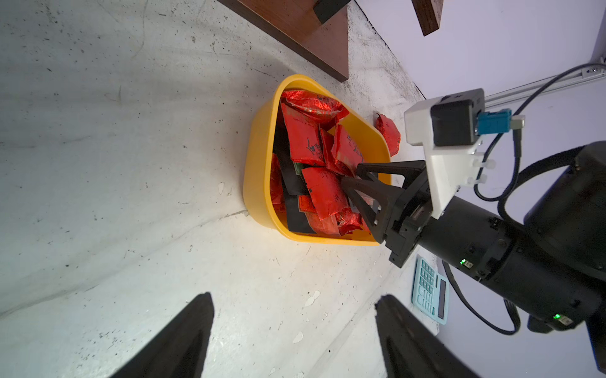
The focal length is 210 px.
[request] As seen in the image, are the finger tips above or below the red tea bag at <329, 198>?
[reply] below
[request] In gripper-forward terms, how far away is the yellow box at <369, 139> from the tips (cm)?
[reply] 27.7
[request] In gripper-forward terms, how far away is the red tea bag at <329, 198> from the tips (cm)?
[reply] 13.9
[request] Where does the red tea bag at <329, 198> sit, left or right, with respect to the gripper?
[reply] right
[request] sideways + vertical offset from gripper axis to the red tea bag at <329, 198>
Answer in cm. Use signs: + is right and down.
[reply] 3.4, 2.8
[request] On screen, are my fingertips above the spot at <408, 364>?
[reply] yes
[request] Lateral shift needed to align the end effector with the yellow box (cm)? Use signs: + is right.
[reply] 11.6
